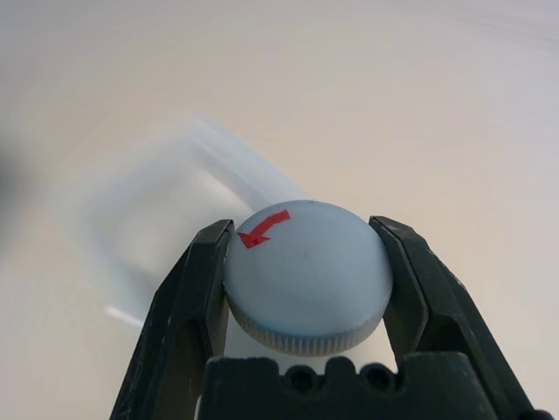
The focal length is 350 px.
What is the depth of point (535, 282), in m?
0.181
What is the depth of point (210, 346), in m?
0.081
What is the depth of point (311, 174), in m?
0.239
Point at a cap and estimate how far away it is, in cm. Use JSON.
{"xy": [307, 276], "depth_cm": 9.6}
